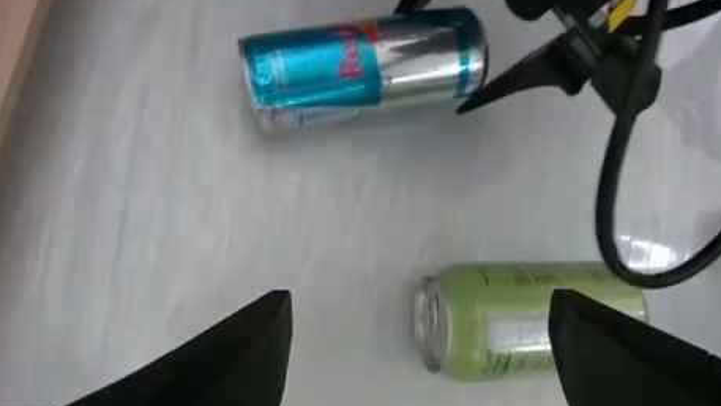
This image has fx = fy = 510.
The depth of the spot at (300,86) is 26.3 cm.
The spot at (518,302) appears at a camera distance of 26.1 cm.
The depth of the spot at (3,368) is 25.7 cm.
The depth of the spot at (319,49) is 26.3 cm.
The camera is separated from the spot at (71,259) by 27.3 cm.
